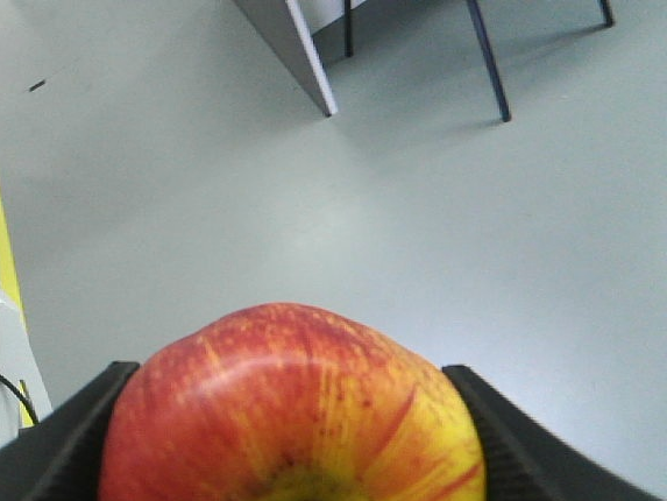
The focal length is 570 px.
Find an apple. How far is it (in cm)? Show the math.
Position in the image: (285, 434)
Opposite edges: (107, 431), (475, 431)
Size in pixels = 475 - 107 = 368 px
Real size ≈ 6.3 cm
Distance = focal length * real size / size in pixels = 570 * 6.3 / 368 = 9.8 cm
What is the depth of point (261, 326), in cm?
10.4
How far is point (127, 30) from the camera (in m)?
2.012
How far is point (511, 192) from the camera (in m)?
1.268
